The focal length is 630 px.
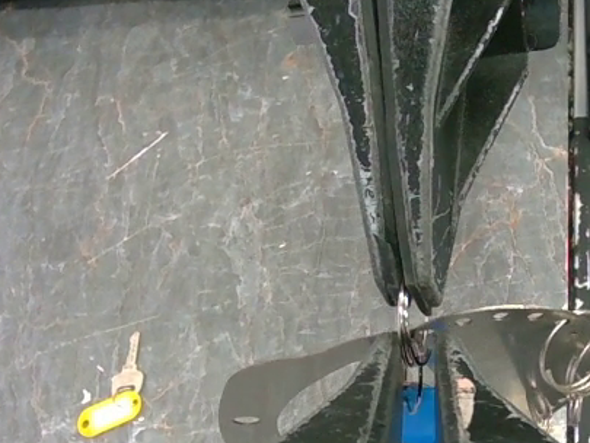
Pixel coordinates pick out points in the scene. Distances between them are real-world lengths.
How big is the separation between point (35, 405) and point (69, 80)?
35.4cm

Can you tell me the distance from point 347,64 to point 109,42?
66.2 cm

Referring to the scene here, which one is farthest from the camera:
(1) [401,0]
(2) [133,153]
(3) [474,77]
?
(2) [133,153]

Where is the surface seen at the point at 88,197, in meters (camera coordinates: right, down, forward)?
(-0.180, -0.020, 0.616)

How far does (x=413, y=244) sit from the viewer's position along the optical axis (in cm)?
12.6

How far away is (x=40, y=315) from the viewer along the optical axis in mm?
556

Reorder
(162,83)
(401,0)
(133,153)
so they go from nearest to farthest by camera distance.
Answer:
1. (401,0)
2. (133,153)
3. (162,83)

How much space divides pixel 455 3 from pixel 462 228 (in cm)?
33.9

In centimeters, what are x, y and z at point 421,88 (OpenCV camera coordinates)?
(2.5, -2.6, 12.2)

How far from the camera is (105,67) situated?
71.6 cm

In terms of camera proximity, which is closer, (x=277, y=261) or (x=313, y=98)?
(x=277, y=261)

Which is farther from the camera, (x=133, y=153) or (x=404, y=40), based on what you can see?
(x=133, y=153)

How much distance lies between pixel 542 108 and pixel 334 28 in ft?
1.44

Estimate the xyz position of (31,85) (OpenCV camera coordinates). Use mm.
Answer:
(-267, -140, 733)

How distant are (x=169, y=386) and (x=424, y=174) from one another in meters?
0.40

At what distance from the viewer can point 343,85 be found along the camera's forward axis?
0.13 m

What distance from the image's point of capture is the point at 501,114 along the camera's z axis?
15.8 centimetres

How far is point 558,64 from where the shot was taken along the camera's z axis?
53.5 centimetres

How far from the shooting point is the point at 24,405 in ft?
1.68

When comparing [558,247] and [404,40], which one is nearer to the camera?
[404,40]

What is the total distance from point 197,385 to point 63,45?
0.45 meters

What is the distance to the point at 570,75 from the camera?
0.53 m

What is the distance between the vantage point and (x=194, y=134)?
621mm
